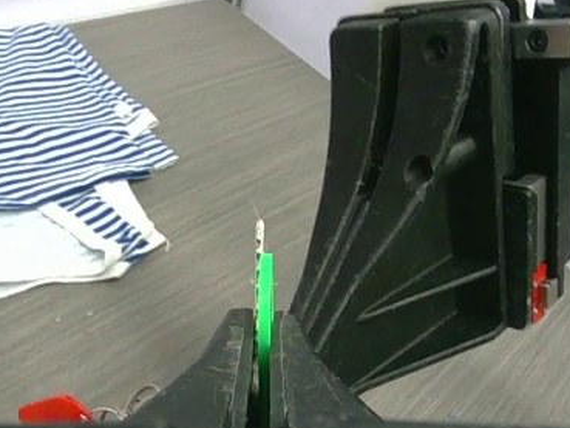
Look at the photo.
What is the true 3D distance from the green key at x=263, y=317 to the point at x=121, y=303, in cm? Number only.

32.4

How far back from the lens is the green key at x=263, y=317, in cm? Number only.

12.2

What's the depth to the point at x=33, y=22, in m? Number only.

0.643

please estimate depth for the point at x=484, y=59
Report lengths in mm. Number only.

163

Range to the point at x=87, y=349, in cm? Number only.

38.9

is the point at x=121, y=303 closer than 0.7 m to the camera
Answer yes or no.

Yes.

